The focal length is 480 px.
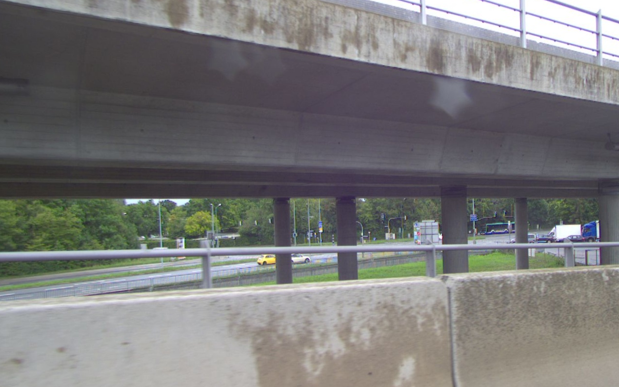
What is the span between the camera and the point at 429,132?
11566 millimetres

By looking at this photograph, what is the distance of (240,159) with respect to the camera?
968 cm

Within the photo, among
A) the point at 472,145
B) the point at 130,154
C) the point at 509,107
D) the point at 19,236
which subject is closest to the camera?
the point at 130,154

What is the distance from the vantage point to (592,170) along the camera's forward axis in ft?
49.0

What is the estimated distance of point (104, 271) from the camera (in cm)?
6634

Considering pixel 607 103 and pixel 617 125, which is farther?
pixel 617 125

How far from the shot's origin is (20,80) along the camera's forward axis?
6.71 metres

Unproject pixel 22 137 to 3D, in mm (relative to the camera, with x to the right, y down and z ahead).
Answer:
(-4477, -822, 7958)

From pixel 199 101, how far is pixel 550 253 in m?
64.6

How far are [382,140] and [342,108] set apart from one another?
1556 mm

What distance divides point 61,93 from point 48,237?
8088cm

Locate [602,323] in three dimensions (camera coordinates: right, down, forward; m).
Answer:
(2.53, 1.07, 3.92)

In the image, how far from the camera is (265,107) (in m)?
9.61

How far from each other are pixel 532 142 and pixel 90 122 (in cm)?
1117

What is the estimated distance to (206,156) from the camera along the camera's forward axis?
935cm

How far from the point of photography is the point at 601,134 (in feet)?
46.2

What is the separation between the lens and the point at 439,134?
38.5 feet

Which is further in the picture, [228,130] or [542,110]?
[542,110]

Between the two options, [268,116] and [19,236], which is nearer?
[268,116]

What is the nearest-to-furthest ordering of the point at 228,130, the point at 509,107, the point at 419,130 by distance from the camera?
the point at 228,130, the point at 509,107, the point at 419,130

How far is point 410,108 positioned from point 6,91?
279 inches

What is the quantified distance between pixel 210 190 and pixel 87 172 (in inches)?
391

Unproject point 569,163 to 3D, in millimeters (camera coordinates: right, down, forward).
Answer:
(8021, -900, 14290)
